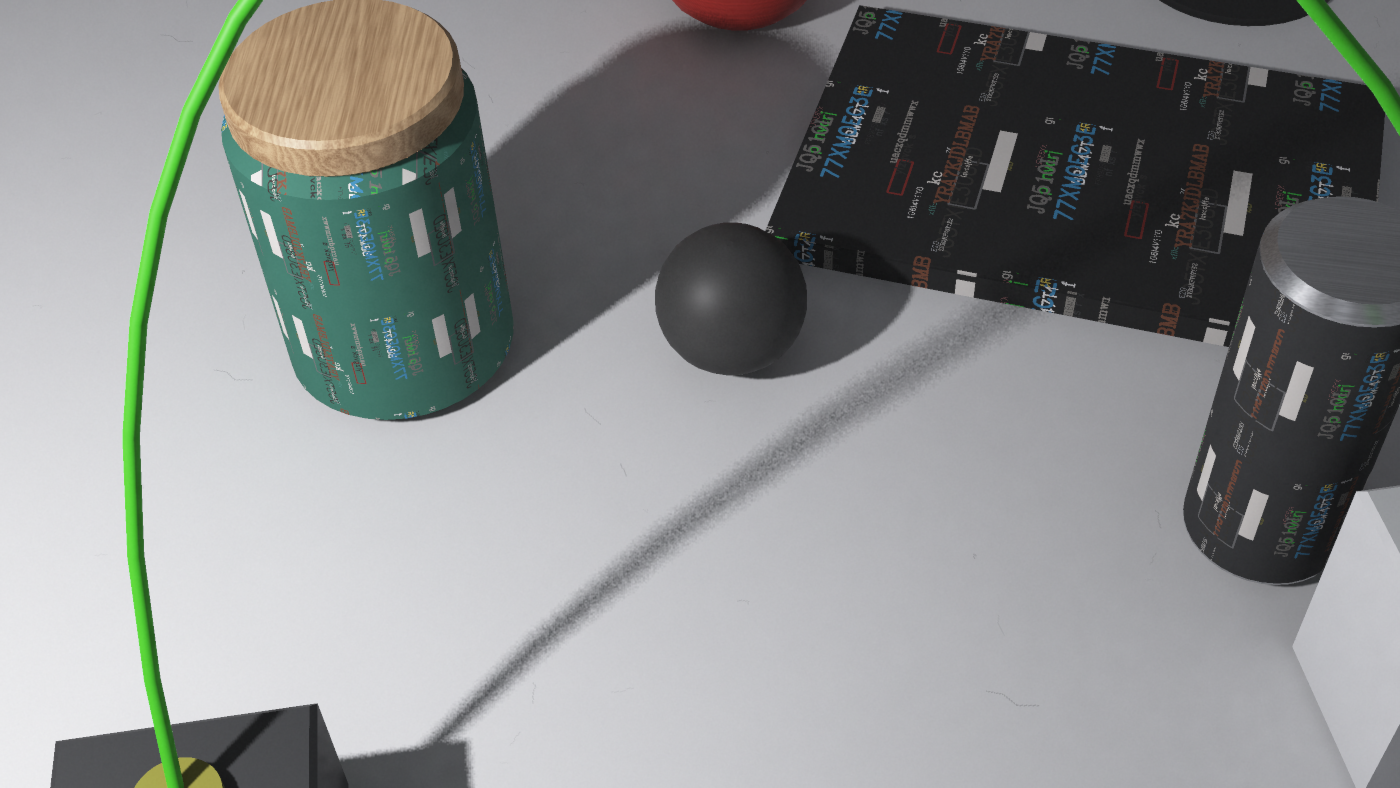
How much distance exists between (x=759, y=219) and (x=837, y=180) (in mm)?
36

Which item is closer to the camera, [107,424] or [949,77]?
[107,424]

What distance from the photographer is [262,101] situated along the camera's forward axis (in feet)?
1.81

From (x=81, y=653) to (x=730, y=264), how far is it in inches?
10.19

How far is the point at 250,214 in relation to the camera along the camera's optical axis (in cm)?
57.6

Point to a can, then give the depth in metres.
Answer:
(1301, 392), 0.504 metres

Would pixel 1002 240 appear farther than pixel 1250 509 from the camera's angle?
Yes

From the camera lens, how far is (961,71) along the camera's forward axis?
74.5cm

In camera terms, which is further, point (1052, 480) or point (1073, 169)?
point (1073, 169)

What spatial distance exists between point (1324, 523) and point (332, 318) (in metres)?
0.34

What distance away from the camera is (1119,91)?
2.404 feet

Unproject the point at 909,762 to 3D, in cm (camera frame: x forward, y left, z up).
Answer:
(53.7, -6.6, -11.6)

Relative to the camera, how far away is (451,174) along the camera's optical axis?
0.57 m

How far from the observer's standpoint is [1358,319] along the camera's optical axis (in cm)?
47.8

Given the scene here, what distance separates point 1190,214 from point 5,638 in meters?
0.47

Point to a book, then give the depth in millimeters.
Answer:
[1064, 170], 700 millimeters

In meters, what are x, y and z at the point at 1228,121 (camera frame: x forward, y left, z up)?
(0.717, -0.222, 0.115)

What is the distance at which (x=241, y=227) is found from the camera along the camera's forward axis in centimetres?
71.2

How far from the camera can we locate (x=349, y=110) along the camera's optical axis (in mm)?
547
